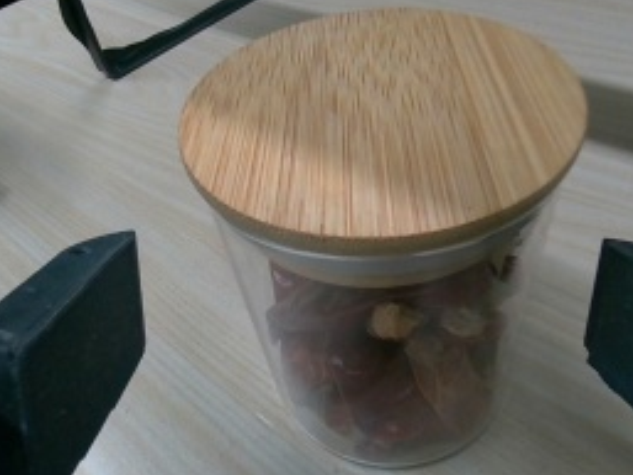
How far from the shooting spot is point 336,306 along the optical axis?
0.285 feet

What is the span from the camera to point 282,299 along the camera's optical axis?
0.092m

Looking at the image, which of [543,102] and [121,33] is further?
[121,33]

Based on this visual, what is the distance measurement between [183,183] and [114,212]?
0.030 meters

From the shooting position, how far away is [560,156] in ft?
0.243

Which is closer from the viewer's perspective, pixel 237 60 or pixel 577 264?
pixel 237 60

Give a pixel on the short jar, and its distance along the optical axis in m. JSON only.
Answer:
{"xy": [385, 235], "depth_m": 0.068}

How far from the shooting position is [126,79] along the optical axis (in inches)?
11.25

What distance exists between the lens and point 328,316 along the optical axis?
3.53 inches

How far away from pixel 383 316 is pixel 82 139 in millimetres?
213

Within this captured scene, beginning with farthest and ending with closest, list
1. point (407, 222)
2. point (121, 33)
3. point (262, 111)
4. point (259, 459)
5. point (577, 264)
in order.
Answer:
point (121, 33) > point (577, 264) > point (259, 459) > point (262, 111) > point (407, 222)

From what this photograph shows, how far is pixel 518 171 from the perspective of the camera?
0.073 meters

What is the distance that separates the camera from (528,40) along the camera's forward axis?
96 mm

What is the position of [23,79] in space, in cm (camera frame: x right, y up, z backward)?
(-16.8, 9.1, -30.2)

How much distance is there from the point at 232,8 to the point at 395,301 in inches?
11.56

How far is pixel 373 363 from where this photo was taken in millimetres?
99

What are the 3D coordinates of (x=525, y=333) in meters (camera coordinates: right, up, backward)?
(0.060, -0.028, -0.154)
